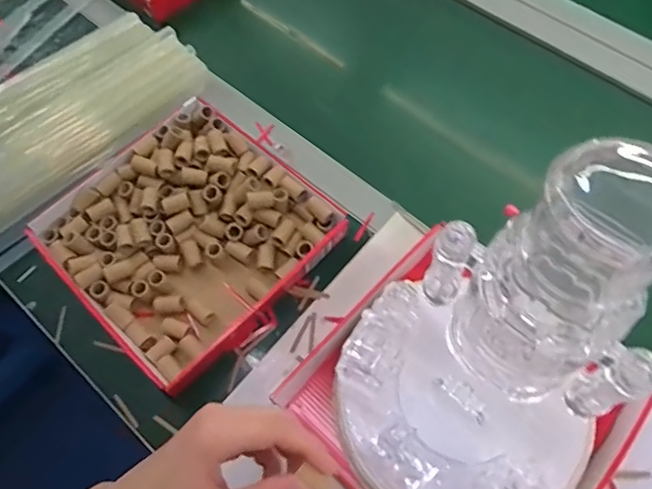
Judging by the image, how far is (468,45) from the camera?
1034 millimetres

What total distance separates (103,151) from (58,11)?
0.944ft

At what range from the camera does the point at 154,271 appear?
0.550 m

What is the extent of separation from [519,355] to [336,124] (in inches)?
33.64

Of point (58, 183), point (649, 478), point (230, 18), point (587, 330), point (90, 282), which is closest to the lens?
point (587, 330)

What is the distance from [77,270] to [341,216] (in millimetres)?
274

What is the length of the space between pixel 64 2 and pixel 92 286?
47.4 cm

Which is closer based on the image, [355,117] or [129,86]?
[129,86]

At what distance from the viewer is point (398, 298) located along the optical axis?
0.419 meters

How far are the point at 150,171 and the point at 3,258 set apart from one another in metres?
0.190

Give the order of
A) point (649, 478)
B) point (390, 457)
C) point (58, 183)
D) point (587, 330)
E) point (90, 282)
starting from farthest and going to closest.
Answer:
point (58, 183), point (90, 282), point (649, 478), point (390, 457), point (587, 330)

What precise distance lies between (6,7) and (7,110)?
0.850 ft

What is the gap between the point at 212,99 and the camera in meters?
0.686

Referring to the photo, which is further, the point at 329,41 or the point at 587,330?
the point at 329,41

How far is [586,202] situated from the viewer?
18.9 centimetres

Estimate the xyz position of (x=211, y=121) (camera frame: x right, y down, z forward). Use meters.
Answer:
(-0.127, -0.136, 0.596)

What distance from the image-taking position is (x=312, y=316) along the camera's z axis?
1.760ft

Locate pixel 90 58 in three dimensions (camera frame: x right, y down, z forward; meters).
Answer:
(-0.286, -0.226, 0.652)

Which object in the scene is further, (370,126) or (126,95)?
(370,126)

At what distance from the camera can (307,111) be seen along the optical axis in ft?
3.353

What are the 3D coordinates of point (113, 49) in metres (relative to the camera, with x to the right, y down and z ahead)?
(-0.258, -0.237, 0.652)

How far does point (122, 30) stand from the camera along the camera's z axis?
659 millimetres

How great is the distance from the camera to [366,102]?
107.4cm
